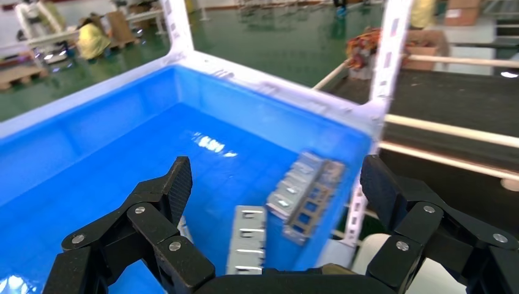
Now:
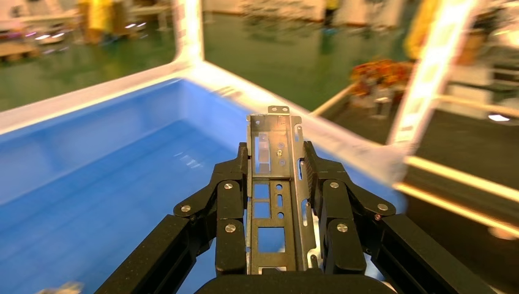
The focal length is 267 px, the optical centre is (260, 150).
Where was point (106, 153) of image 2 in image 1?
[116, 137]
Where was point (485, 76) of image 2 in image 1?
[491, 34]
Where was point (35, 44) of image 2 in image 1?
[43, 64]
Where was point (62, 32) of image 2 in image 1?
[66, 49]
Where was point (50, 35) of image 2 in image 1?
[55, 53]
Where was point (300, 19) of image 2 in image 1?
[297, 3]
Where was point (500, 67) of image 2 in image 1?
[509, 22]
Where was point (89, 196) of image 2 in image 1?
[105, 171]
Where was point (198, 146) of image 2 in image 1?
[195, 123]
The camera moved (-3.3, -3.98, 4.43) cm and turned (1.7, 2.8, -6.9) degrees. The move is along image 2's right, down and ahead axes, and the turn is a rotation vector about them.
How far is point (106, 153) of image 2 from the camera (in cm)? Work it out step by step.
In image 1: (116, 137)
Lens distortion: small
With the camera's turn undone = (116, 137) rotated by (-1.7, -2.8, 6.9) degrees = (101, 126)
Parallax in y = 126 − 153 = -27 px
Pixels from centre = 126 − 150 = -24 px
Depth = (focal length × move down − pixels from centre × move ahead) / parallax = (267 × (-3.98) − (-24) × 4.43) / (-27) = (-1062.66 − (-106.32)) / (-27) = -956.34 / (-27) = 35.4 cm
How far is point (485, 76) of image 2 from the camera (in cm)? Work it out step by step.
In image 1: (491, 34)
Lens distortion: small
With the camera's turn undone = (491, 34) rotated by (-1.7, -2.8, 6.9) degrees = (478, 74)
Parallax in x = 478 − 485 = -7 px, too small to triangulate
Depth ≈ 254.3 cm
